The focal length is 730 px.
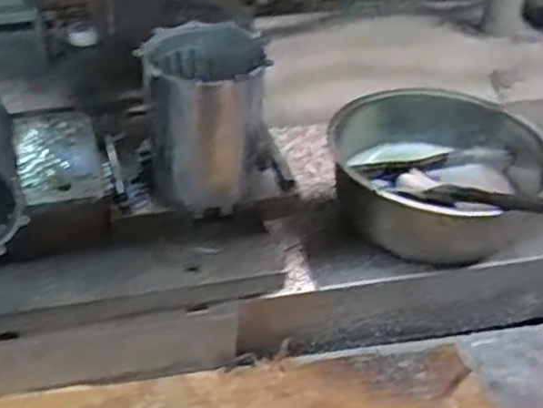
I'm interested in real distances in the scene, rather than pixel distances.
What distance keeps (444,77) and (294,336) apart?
2.267 ft

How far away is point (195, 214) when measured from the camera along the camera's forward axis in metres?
0.588

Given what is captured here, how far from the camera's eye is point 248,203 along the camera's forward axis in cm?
59.2

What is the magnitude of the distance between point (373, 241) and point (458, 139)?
14.5 centimetres

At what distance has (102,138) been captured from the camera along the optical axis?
2.028 feet

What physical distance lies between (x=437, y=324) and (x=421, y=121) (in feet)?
0.621

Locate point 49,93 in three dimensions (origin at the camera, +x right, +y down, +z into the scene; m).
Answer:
(-0.343, -0.172, 1.102)

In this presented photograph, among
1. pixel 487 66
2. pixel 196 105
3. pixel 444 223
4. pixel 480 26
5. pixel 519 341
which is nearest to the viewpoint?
pixel 196 105

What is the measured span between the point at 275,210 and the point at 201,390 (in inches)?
6.13

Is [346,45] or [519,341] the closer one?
[519,341]

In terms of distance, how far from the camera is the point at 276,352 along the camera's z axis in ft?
2.040

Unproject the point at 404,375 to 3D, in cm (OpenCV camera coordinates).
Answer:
(10.5, 13.8, 59.4)

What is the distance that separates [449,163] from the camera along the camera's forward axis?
721 millimetres

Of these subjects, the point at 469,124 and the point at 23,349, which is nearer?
the point at 23,349

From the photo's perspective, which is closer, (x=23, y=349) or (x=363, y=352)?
(x=23, y=349)

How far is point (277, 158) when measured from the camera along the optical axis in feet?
2.014

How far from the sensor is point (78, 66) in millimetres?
1075

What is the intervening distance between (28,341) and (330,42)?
0.840 metres

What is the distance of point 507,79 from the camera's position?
3.812ft

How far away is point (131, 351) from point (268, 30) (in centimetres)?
78.0

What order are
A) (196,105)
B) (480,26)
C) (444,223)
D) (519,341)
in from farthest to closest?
(480,26) > (519,341) > (444,223) > (196,105)

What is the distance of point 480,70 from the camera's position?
46.29 inches

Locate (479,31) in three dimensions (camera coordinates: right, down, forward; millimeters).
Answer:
(348, -290, 1305)
